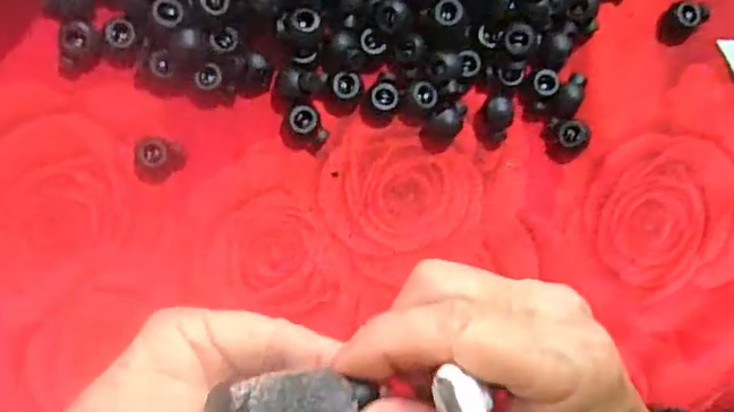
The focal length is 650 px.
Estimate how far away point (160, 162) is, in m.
0.265
